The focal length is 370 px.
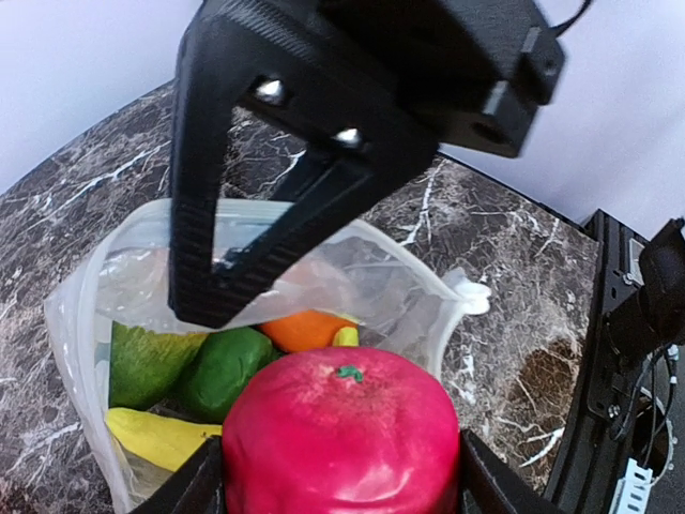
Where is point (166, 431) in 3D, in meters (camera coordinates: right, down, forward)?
(-0.085, 0.088, 0.160)

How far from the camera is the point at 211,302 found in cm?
9.3

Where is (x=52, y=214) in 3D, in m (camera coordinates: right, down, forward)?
(-0.335, -0.052, 0.348)

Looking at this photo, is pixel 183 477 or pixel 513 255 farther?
pixel 513 255

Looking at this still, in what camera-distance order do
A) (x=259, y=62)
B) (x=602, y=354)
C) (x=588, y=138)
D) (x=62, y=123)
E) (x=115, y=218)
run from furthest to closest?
(x=62, y=123) → (x=588, y=138) → (x=115, y=218) → (x=602, y=354) → (x=259, y=62)

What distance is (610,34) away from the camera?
286mm

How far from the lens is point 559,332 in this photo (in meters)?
0.31

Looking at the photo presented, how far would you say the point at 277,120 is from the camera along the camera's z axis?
7.7 centimetres

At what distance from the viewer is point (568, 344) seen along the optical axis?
304 millimetres

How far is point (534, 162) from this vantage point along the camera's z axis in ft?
1.50

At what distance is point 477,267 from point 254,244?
0.31 metres

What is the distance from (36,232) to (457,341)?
1.526 ft

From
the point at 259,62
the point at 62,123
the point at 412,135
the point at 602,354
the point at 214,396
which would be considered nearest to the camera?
the point at 259,62

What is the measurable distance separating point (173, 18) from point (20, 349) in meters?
0.56

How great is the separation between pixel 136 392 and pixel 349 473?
0.538 feet

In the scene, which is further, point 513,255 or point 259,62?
point 513,255

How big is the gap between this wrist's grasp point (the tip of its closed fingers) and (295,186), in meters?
0.08

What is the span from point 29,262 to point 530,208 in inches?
23.45

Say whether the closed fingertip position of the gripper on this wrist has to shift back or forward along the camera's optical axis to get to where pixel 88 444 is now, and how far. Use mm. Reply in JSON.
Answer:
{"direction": "forward", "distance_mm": 124}

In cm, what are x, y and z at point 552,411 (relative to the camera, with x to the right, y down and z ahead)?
(19.2, 13.4, 26.3)

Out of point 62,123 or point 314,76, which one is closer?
point 314,76

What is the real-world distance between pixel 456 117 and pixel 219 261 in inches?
2.71

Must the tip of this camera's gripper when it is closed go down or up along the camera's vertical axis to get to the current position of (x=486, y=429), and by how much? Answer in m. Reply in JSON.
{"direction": "down", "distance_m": 0.082}

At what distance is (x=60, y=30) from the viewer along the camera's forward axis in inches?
13.70

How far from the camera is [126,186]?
381 mm

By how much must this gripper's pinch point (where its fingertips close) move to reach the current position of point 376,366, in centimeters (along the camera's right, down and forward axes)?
(0.9, -2.6, 0.1)

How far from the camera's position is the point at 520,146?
70mm
